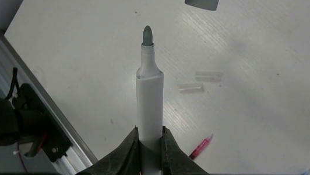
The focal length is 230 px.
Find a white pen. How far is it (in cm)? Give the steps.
Location: (150, 98)
Edge pixels: (137, 111), (162, 111)
Apparent span = 162 - 137 = 25 px
Real span ≈ 1.2 cm
Depth = focal length × real span / apparent span = 230 × 1.2 / 25 = 11.0 cm
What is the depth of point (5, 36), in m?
0.590
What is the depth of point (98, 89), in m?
0.476
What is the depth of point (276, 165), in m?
0.348
